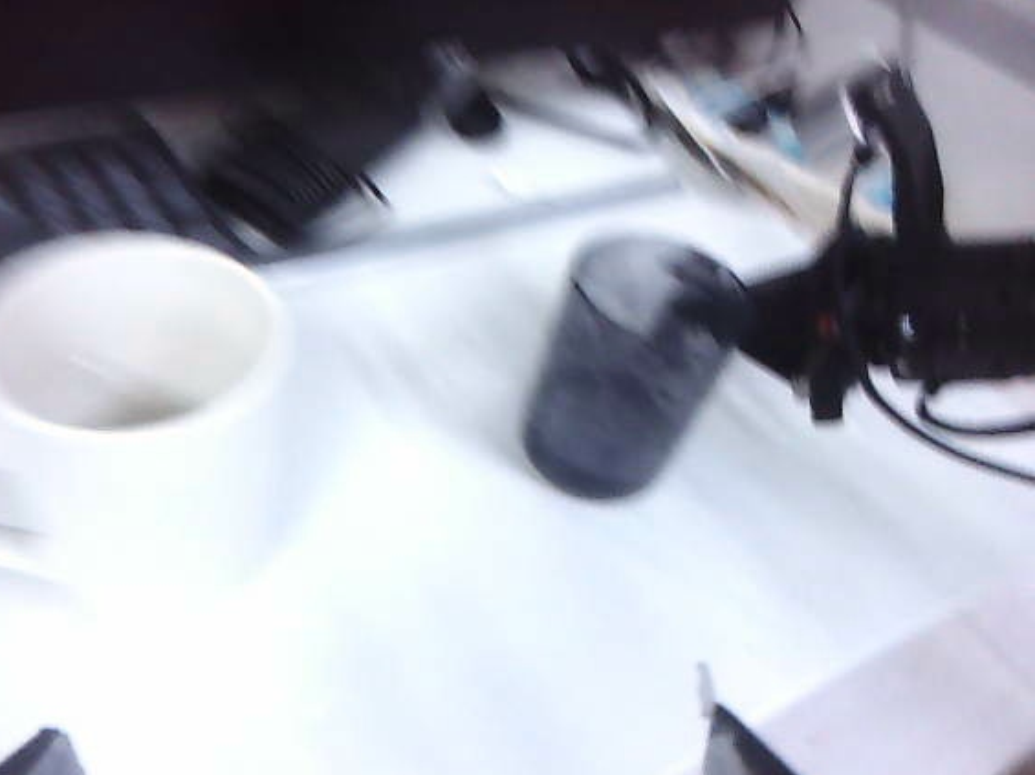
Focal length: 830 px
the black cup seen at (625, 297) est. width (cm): 6.5
